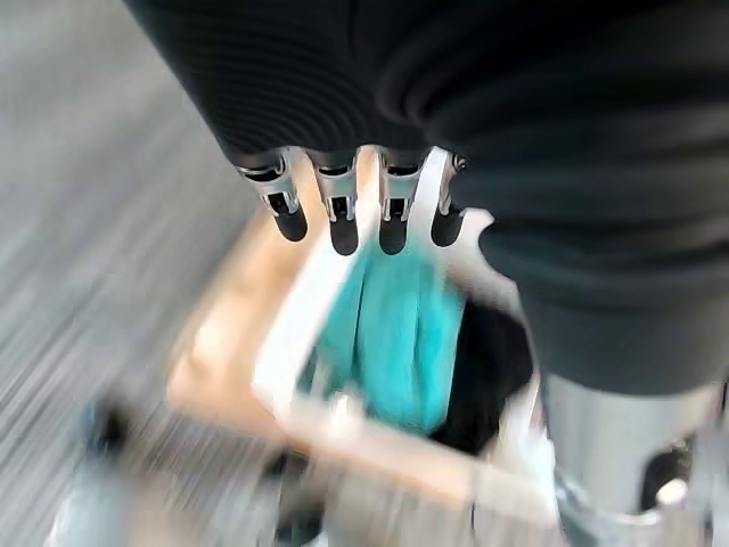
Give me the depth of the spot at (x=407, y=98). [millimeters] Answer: 63 millimeters.
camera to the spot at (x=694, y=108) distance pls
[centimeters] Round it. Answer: 4 centimeters.
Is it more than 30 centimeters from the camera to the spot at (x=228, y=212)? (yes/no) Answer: Yes.
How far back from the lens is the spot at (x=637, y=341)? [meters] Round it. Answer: 0.06 meters.
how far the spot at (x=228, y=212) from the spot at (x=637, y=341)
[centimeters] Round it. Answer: 74 centimeters.
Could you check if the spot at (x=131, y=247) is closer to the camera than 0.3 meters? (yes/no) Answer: No.
